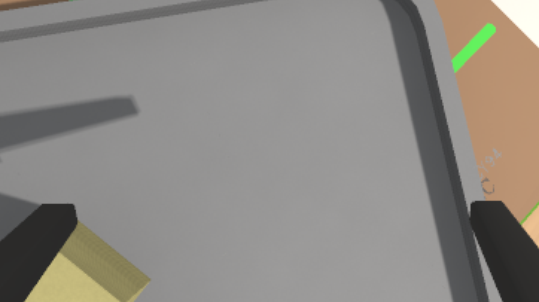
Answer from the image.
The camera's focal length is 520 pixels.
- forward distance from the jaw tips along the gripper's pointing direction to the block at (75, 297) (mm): 27
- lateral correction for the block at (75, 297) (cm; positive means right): -5.8
